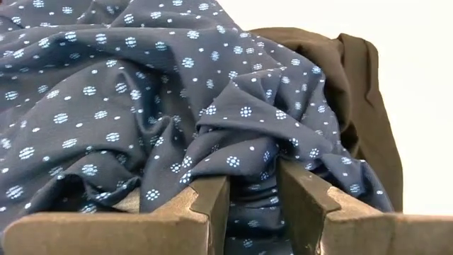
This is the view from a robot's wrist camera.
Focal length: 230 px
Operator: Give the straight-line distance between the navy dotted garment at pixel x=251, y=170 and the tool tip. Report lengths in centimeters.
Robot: 1.9cm.
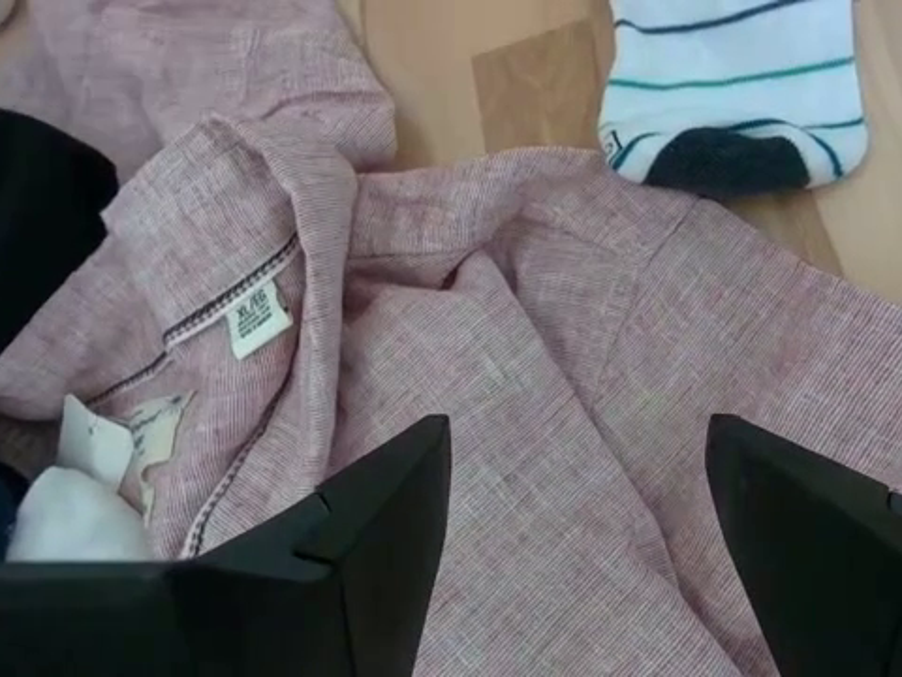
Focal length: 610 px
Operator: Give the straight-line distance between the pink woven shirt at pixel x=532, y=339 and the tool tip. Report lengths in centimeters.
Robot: 6.9cm.
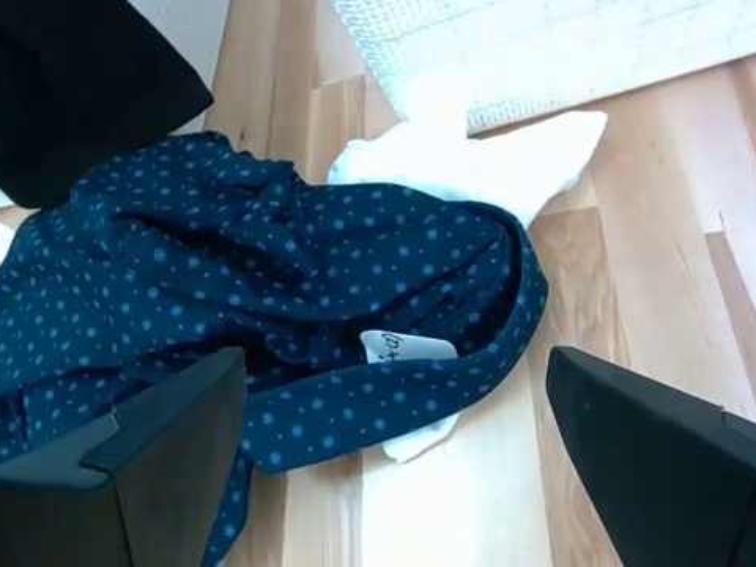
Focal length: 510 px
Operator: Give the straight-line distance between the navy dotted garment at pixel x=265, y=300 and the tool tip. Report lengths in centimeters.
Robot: 12.9cm.
